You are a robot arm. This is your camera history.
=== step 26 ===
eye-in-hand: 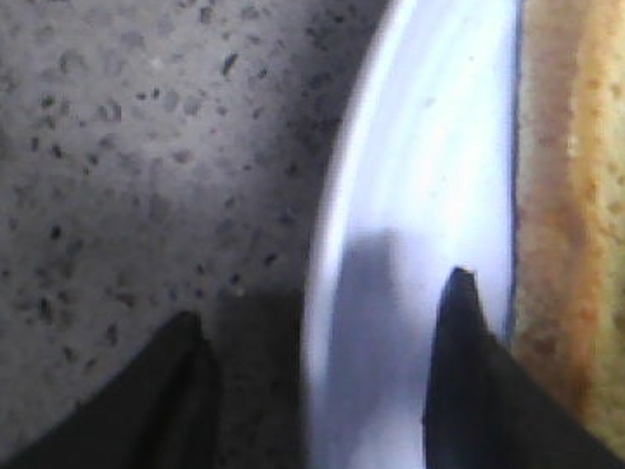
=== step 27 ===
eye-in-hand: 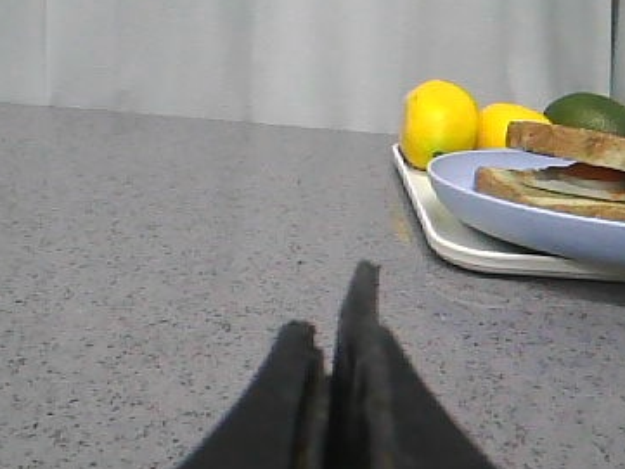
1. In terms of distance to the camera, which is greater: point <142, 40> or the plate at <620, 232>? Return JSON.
{"result": "point <142, 40>"}
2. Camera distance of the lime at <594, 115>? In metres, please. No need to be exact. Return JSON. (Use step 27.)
{"result_m": 0.65}
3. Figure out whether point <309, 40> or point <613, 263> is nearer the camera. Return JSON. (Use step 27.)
{"result": "point <613, 263>"}
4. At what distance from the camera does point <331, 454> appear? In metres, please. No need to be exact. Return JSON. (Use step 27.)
{"result_m": 0.11}
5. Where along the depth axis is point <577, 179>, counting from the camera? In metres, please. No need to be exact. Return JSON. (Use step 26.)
{"result_m": 0.14}
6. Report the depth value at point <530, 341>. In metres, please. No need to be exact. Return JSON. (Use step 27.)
{"result_m": 0.40}
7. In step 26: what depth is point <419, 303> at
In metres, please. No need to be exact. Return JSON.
{"result_m": 0.14}
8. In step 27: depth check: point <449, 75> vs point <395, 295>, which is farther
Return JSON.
{"result": "point <449, 75>"}
